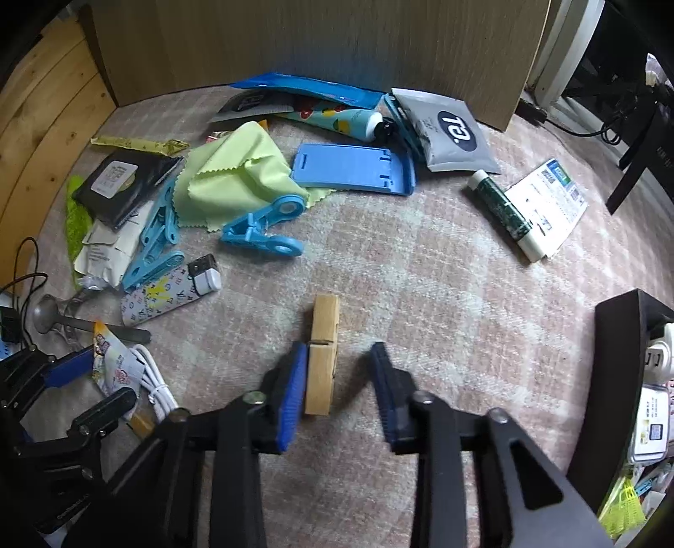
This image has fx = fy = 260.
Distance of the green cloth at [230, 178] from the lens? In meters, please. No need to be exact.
approximately 0.13 m
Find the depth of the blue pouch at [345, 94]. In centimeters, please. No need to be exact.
approximately 17 cm
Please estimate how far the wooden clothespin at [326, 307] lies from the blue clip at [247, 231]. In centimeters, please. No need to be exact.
approximately 6 cm
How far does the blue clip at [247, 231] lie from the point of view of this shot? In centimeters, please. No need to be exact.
approximately 13 cm
